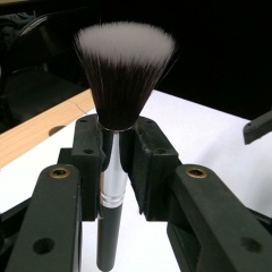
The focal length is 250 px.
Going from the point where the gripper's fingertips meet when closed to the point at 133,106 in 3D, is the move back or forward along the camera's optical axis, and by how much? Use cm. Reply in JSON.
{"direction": "back", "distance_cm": 2.5}

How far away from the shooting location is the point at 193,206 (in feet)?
0.212

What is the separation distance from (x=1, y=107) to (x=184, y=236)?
888 mm

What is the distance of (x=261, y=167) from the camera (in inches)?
16.58

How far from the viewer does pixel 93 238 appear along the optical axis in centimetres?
27.8

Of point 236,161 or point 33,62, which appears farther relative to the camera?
point 33,62

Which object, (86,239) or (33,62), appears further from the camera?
(33,62)

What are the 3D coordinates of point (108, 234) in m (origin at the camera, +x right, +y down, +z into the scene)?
(-0.015, 0.053, 0.131)

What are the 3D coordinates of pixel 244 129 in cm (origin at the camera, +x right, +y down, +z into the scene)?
(11.7, -0.7, 29.2)

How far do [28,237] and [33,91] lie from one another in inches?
40.63

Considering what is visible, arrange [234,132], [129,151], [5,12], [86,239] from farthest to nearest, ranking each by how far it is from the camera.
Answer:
1. [5,12]
2. [234,132]
3. [86,239]
4. [129,151]

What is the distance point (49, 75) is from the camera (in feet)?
3.638

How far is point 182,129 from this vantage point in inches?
19.00

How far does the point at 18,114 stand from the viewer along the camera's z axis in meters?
0.822

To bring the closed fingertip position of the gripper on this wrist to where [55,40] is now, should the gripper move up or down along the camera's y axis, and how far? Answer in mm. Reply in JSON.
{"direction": "up", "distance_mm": 335}

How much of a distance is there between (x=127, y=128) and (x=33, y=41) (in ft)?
2.437

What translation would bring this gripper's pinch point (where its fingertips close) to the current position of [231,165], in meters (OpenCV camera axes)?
(0.156, 0.045, 0.303)

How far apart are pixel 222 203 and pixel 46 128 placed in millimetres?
445

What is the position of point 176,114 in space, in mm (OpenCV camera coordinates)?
(80, -43, 525)

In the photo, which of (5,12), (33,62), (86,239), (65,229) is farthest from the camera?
(5,12)

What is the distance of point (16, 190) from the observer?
31.2 centimetres

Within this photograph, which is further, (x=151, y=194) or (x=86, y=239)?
(x=86, y=239)

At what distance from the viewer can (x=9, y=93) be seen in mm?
936

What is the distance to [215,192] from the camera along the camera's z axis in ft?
0.225

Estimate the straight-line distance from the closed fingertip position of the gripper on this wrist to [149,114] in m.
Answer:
0.404

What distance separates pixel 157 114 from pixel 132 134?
42.3 cm

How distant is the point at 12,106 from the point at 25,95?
0.299 ft
